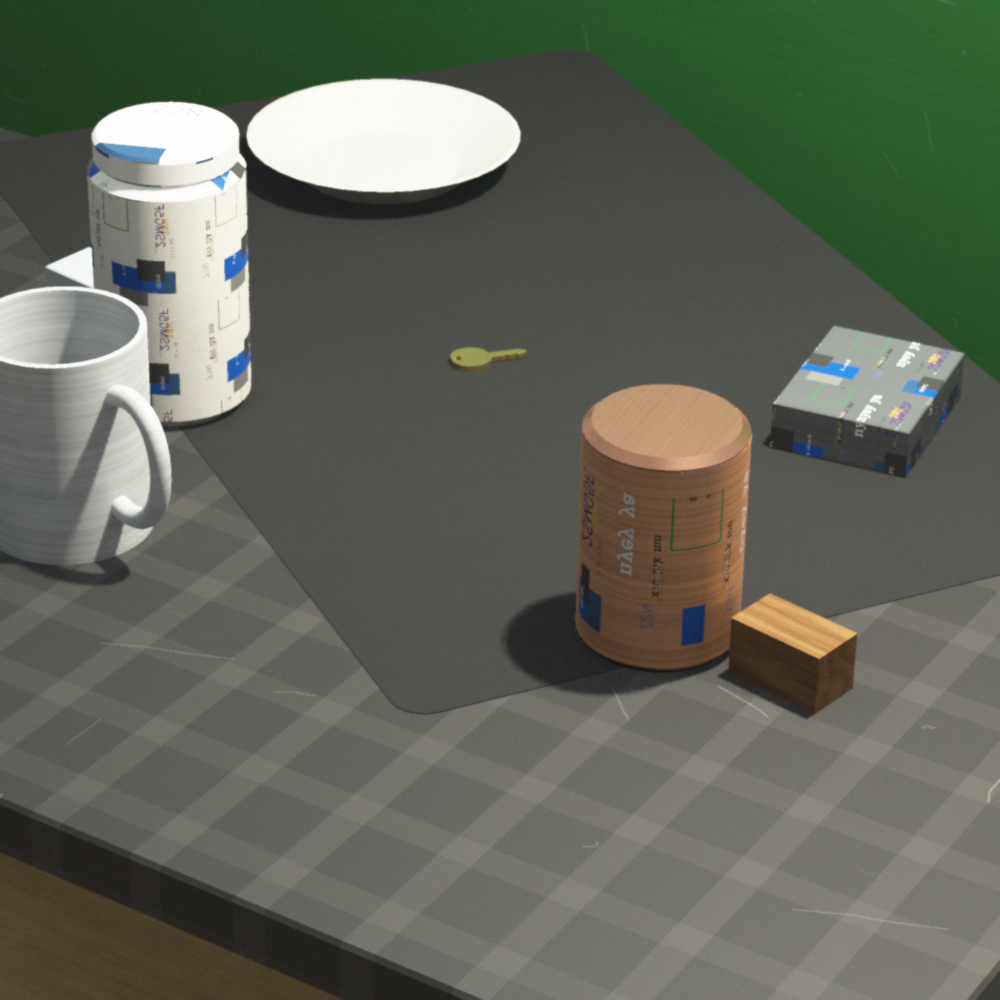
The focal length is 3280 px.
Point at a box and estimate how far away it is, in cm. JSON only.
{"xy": [867, 401], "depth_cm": 162.4}
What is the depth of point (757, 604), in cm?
145.5
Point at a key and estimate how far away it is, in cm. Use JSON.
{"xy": [480, 358], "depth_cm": 170.4}
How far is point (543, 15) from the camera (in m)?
2.134
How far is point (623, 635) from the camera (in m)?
1.448
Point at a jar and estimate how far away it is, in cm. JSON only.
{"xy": [176, 250], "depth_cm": 158.9}
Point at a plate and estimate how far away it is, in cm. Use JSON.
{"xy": [383, 139], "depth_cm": 193.9}
